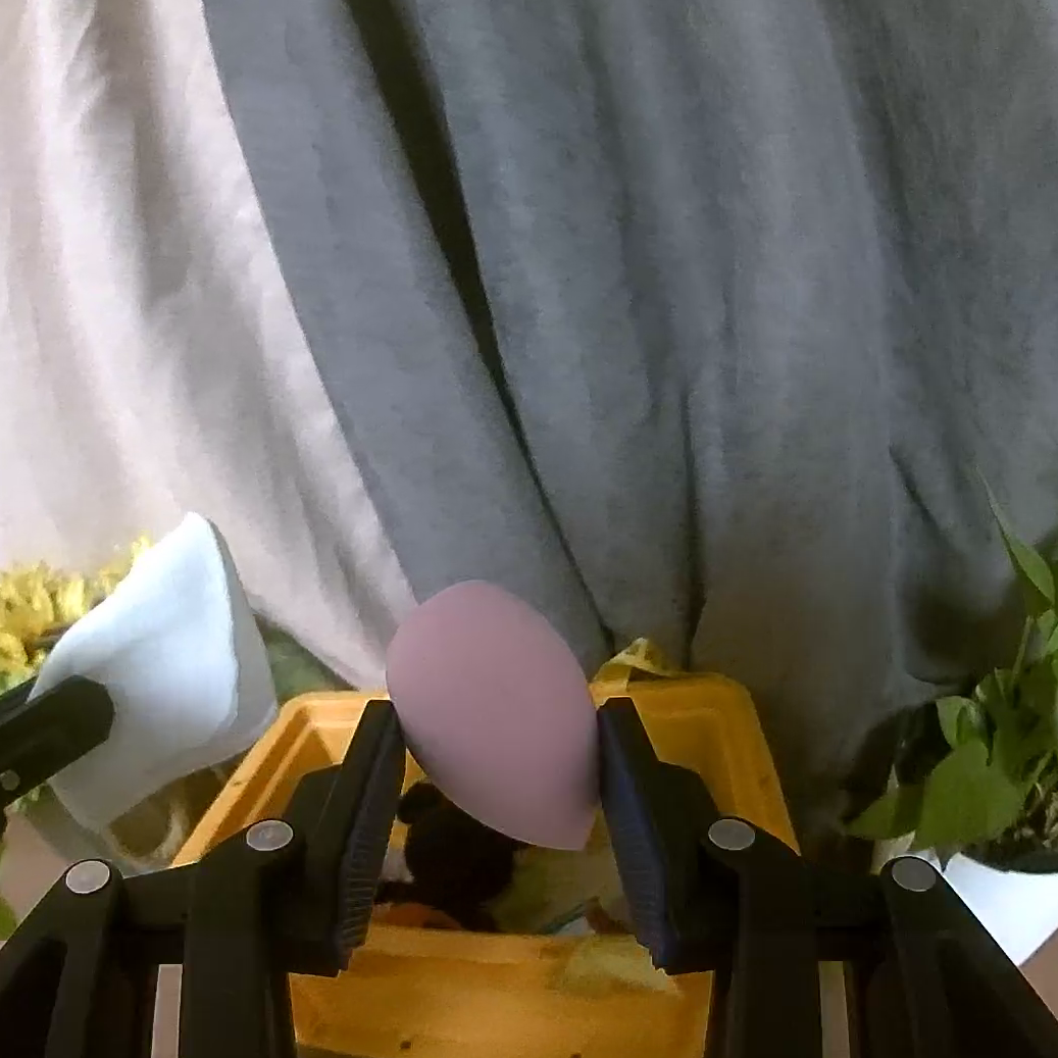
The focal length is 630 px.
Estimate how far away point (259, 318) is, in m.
0.39
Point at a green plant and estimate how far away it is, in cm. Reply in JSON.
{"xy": [1023, 747], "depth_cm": 18.4}
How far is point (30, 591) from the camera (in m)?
0.33
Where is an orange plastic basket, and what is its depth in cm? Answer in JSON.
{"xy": [439, 1000], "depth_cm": 24.3}
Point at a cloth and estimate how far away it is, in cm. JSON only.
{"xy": [93, 342], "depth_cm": 36.3}
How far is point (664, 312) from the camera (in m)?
0.30
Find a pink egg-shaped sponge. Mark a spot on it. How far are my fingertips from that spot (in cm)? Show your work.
Where the fingertips would meet: pixel (503, 722), depth ≈ 12.9 cm
Pink egg-shaped sponge: pixel (490, 696), depth ≈ 10.7 cm
Ahead = object depth - fingertip depth = 10.7 - 12.9 = -2.2 cm
Right of the fingertips ≈ -0.2 cm
Down from the fingertips ≈ -1.1 cm
Straight-line distance = √(ahead² + right² + down²) = √((-2.2)² + (-0.2)² + (-1.1)²) = 2.5 cm
